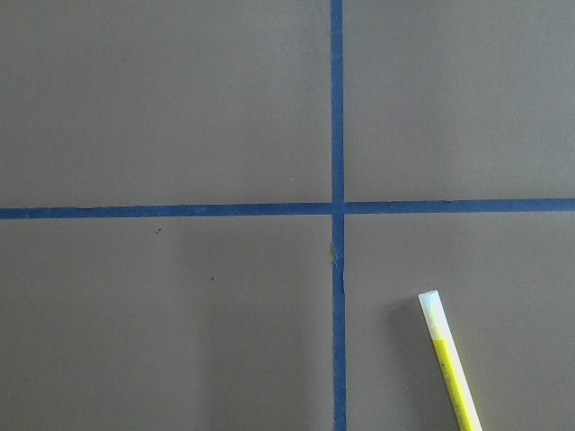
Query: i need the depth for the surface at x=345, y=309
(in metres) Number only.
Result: 0.348
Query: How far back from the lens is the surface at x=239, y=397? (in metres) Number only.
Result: 0.356
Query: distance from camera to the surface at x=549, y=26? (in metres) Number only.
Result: 0.339
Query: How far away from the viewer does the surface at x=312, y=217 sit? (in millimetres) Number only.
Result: 355
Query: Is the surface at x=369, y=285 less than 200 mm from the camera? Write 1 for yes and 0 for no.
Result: 0
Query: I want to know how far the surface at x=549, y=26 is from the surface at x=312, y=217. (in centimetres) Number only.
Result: 25.0
